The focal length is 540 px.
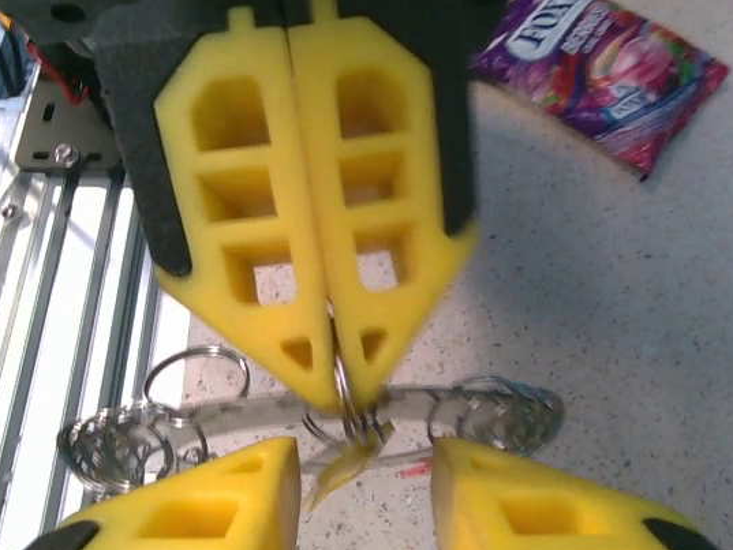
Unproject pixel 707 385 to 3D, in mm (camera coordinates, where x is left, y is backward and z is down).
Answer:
(-207, -326, 67)

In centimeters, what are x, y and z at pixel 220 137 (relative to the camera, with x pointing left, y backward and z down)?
(2.3, -8.2, -2.1)

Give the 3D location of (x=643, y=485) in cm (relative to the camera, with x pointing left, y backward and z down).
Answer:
(-15.6, -30.2, 11.8)

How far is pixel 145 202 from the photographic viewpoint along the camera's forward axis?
7.7 cm

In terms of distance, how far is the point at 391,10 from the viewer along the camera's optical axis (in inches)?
2.88

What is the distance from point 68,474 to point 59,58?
0.863 feet

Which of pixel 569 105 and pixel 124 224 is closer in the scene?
pixel 124 224

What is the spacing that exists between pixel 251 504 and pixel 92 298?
0.967 feet

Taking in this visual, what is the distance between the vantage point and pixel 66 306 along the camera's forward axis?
317mm

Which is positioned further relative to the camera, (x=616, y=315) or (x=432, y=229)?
(x=616, y=315)

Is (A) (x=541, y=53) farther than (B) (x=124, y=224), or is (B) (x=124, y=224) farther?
(A) (x=541, y=53)

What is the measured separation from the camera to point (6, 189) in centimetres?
34.2

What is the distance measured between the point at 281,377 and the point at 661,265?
0.340 m

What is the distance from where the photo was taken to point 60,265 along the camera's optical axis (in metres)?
0.326

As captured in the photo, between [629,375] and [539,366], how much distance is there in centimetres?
5.6

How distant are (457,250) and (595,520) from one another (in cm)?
4.1

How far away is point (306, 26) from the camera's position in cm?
7.3

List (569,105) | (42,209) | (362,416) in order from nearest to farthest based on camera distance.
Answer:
(362,416) < (42,209) < (569,105)

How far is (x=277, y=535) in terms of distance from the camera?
72mm

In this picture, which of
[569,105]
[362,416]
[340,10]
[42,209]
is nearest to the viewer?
[340,10]

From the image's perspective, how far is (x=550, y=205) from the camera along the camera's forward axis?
1.201 ft

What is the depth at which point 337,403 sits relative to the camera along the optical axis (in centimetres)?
9.0
